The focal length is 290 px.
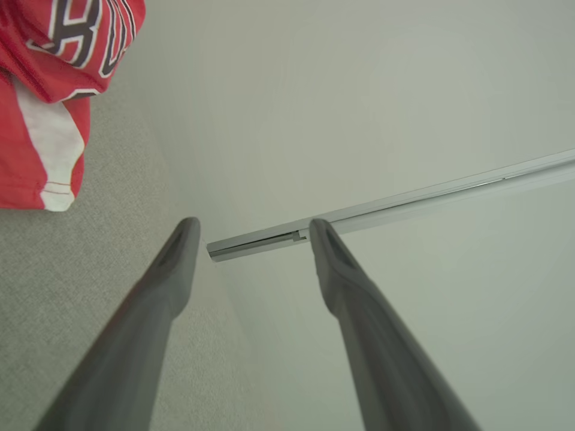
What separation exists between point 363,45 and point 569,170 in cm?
55.3

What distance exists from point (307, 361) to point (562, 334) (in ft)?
2.613

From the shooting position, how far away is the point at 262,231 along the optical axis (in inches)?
30.23

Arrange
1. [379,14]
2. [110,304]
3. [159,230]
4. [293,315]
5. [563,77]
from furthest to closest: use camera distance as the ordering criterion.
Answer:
[293,315] → [563,77] → [379,14] → [159,230] → [110,304]

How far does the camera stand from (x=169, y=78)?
23.57 inches

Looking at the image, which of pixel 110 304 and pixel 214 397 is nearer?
pixel 110 304

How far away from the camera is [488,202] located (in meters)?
0.743

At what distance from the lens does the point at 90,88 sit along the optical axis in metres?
0.180

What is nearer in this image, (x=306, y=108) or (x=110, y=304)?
(x=110, y=304)

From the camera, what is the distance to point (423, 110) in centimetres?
65.1

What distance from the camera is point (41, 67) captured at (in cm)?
15.3

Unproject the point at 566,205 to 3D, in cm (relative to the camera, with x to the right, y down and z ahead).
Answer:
(68.9, -2.6, 74.9)

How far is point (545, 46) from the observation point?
60.7cm

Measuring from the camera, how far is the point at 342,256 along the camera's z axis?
8.8 centimetres

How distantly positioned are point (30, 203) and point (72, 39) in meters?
0.094

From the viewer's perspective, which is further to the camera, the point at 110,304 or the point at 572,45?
the point at 572,45

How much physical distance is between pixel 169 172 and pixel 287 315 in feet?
2.083

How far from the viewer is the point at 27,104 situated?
16.5 centimetres

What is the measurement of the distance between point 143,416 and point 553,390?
4.935ft

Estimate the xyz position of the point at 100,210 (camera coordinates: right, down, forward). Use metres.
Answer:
(-0.153, -0.004, 0.228)

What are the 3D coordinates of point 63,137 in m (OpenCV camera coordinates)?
(-0.149, -0.052, 0.180)

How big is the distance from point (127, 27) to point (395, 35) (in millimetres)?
568

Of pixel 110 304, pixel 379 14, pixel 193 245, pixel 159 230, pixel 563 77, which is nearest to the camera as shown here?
pixel 193 245
